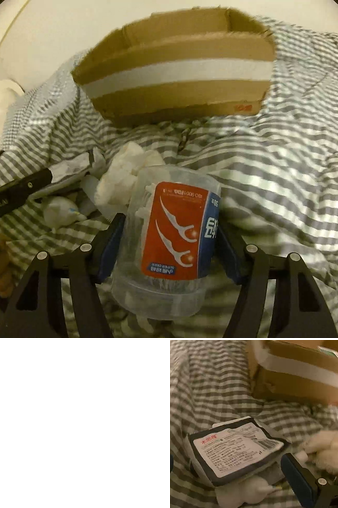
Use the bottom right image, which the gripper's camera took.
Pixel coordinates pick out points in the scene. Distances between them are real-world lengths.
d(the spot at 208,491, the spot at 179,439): 8cm
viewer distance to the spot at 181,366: 21cm
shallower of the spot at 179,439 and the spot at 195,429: The spot at 179,439
